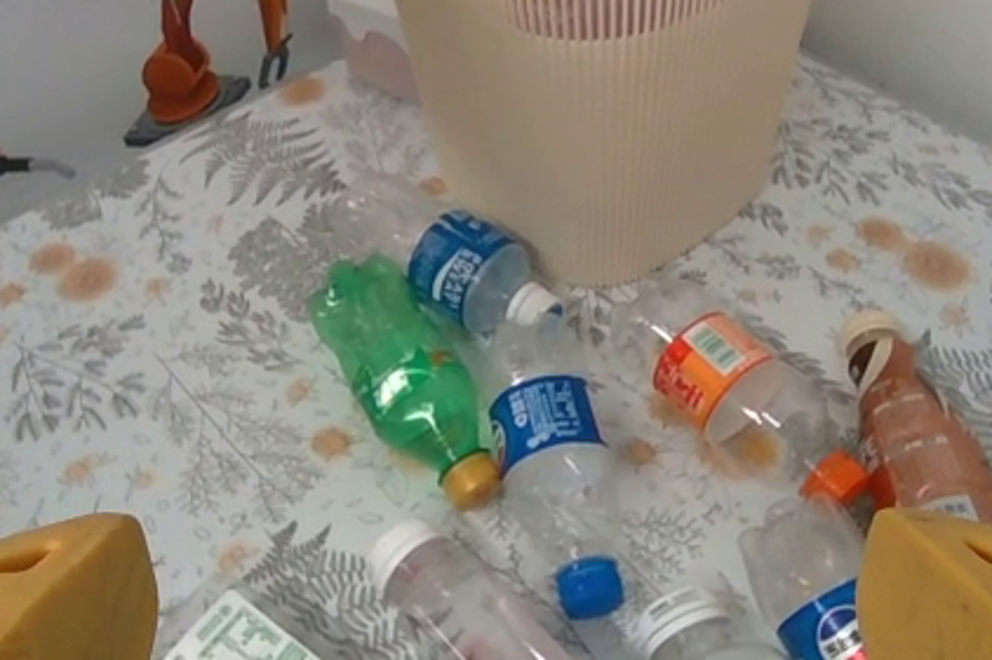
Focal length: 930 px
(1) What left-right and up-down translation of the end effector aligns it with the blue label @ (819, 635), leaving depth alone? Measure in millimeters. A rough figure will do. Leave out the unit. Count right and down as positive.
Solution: +134, +257
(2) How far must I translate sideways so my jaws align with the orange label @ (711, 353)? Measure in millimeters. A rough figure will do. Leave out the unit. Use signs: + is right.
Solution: +109
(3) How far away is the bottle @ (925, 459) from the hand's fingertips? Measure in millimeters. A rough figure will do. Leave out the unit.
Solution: 401
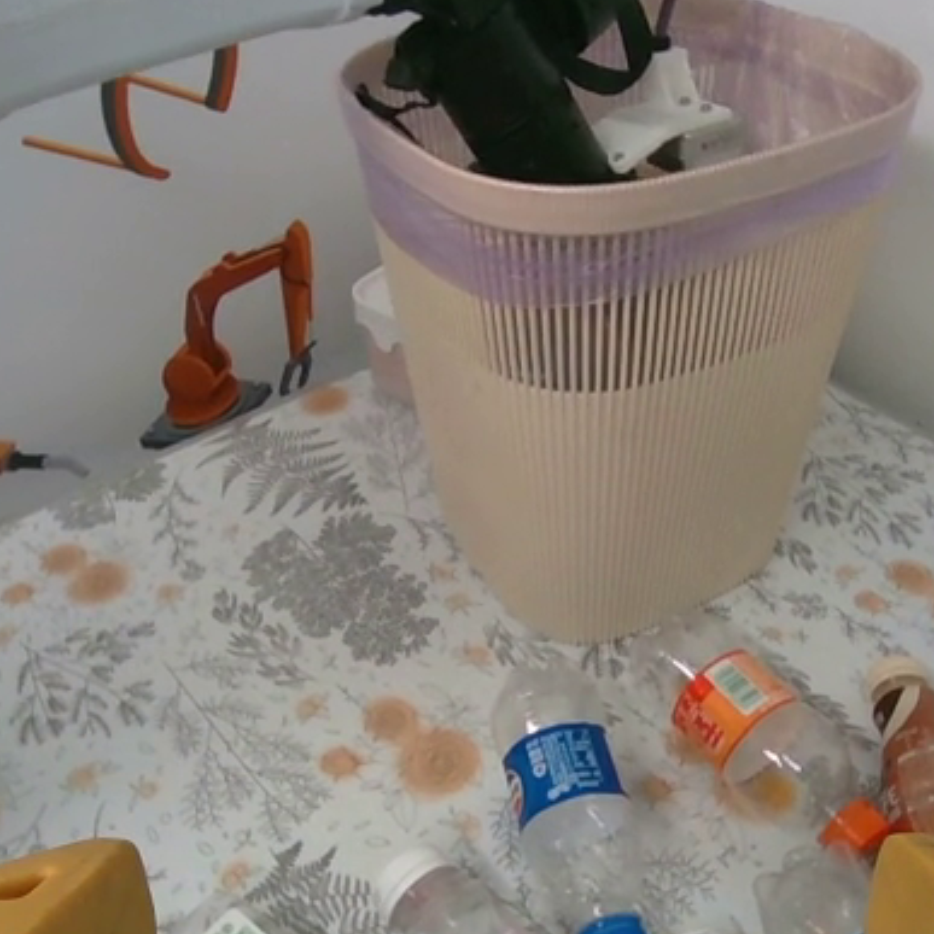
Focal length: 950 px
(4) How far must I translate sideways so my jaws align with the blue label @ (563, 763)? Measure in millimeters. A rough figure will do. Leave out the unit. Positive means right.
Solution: +28
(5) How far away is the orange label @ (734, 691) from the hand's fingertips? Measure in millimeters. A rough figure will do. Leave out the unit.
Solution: 413
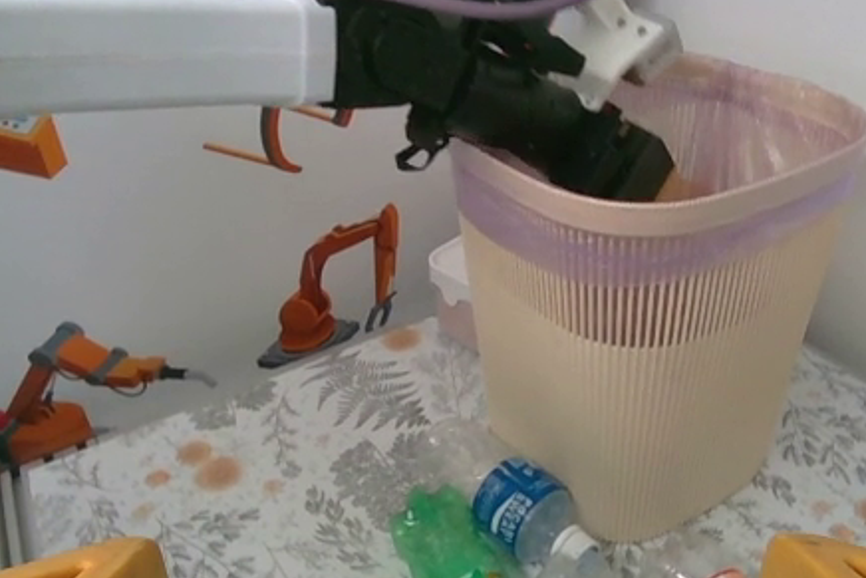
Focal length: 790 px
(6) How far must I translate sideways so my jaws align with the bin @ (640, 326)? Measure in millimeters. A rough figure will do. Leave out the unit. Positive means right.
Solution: +110
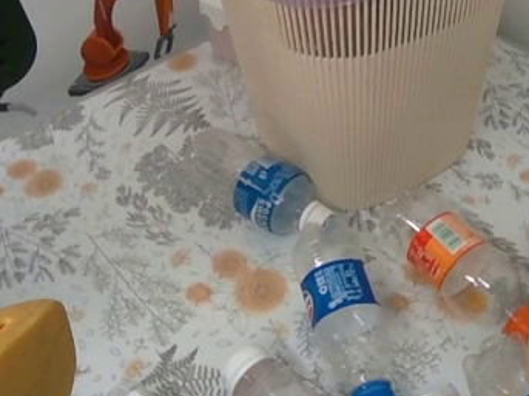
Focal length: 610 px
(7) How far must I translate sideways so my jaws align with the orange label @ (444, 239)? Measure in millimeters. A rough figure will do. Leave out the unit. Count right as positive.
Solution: +119
